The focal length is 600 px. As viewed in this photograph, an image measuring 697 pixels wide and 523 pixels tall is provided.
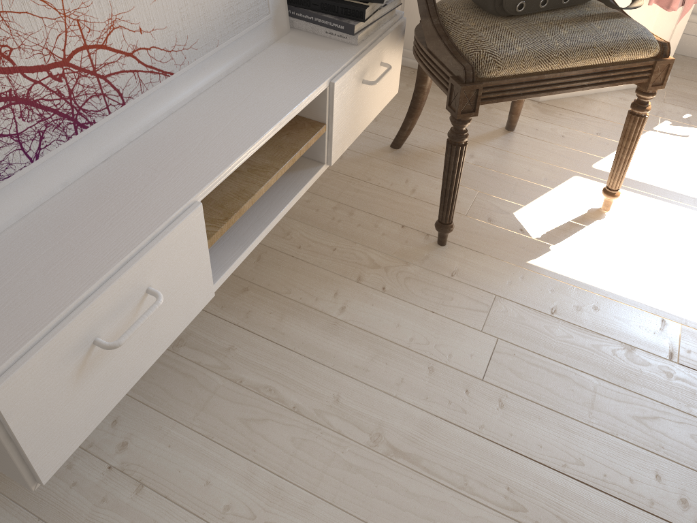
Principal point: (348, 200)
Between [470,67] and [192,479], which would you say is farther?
[470,67]

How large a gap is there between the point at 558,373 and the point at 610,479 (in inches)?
8.1

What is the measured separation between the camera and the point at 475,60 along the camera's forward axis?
1.18 m

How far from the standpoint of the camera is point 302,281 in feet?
4.31

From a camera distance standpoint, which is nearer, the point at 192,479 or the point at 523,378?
the point at 192,479

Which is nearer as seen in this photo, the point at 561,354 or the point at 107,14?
the point at 107,14

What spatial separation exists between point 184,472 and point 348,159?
934 mm

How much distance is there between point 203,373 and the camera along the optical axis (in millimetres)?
1122

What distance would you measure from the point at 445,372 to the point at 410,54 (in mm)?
1270

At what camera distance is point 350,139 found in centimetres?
129

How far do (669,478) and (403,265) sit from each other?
2.08 feet

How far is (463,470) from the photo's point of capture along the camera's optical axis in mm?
1003

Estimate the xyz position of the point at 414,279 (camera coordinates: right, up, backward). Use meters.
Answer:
(0.15, -0.17, -1.33)

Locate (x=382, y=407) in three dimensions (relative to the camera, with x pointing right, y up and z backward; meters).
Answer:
(0.06, -0.37, -1.09)

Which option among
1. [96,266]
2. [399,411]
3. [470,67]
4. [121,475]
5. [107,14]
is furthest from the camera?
[470,67]

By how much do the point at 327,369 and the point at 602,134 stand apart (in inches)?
47.0

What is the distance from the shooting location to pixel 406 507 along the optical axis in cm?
95

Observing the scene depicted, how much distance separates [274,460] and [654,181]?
1.27 m

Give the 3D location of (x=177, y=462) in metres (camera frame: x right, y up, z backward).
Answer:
(-0.28, -0.43, -0.99)

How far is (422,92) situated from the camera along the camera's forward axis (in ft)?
5.13

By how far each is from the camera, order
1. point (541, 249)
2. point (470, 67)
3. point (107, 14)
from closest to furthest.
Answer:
point (107, 14) → point (470, 67) → point (541, 249)

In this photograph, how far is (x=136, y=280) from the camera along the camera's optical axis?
75cm

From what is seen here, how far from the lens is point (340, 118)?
119cm
